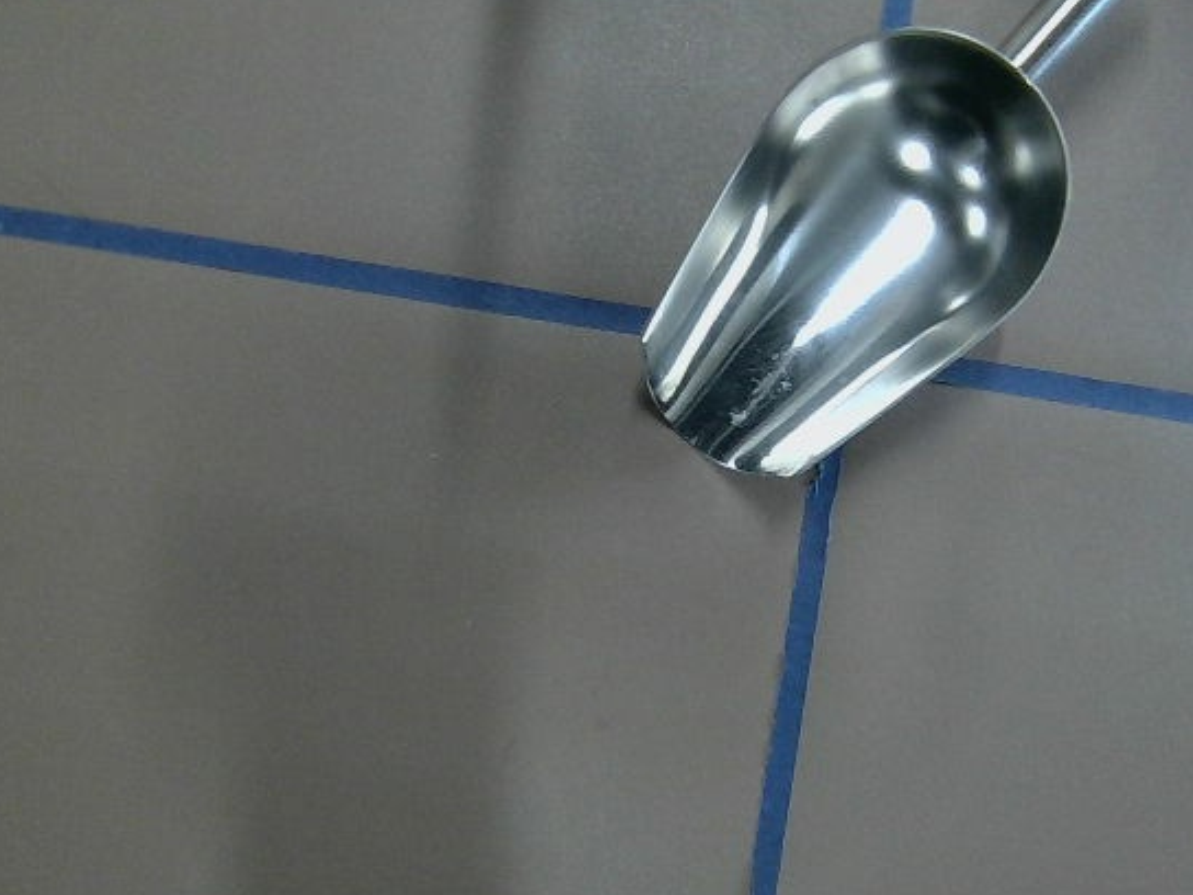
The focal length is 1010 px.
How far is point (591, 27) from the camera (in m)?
0.346
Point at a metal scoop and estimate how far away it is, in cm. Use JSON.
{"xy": [884, 220], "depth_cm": 32.4}
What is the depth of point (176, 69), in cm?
34.1
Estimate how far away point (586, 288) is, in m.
0.345
